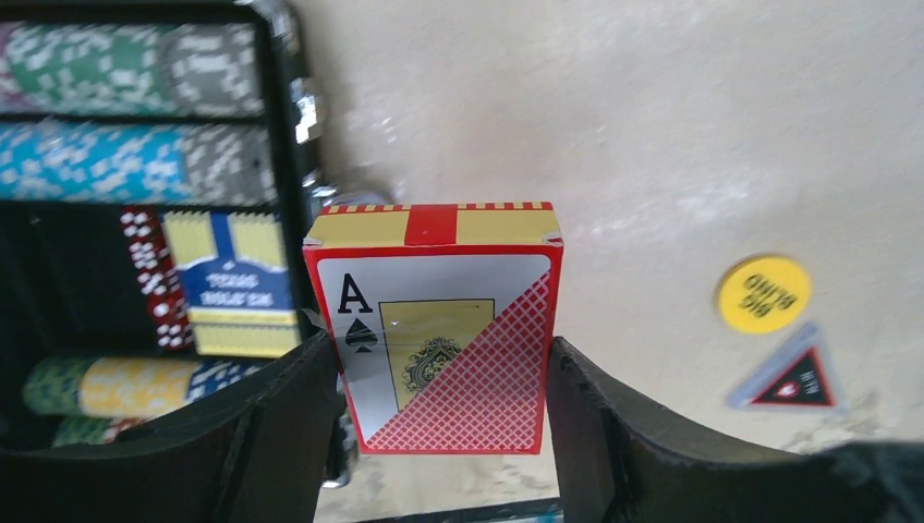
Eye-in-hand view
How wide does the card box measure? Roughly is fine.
6 cm.
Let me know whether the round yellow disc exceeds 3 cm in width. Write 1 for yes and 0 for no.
1
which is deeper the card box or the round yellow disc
The round yellow disc.
